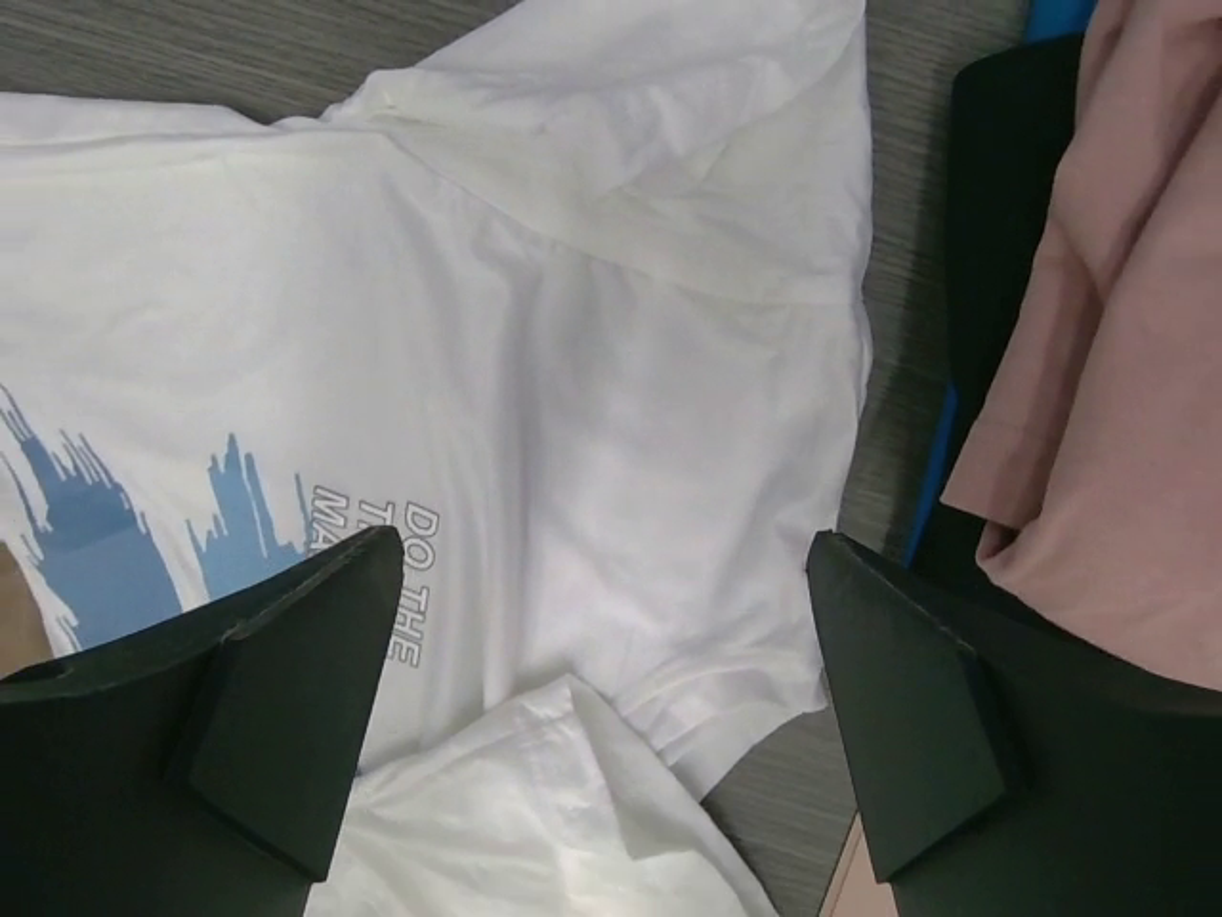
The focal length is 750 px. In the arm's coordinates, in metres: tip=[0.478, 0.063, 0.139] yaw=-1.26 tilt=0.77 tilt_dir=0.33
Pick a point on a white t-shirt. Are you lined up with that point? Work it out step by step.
White t-shirt: at (520, 310)
Spot straight below the gripper: (613, 474)
Gap right in the image ≈ -0.032 m
Gap up in the image ≈ 0.057 m
Image right, in the arm's axes = (cos(yaw), sin(yaw)) = (cos(-1.26), sin(-1.26)) = (0.306, -0.952)
Image up, in the arm's axes = (-sin(yaw), cos(yaw)) = (0.952, 0.306)
Move = gap right * image right + gap up * image up = -0.032 * (0.306, -0.952) + 0.057 * (0.952, 0.306) = (0.044, 0.048) m
Goal = tip + move = (0.478, 0.063) + (0.044, 0.048) = (0.522, 0.111) m
Length of the move = sqrt(0.044^2 + 0.048^2) = 0.065 m
Lined up (within 0.02 m)? 0.065 >= 0.02, so no
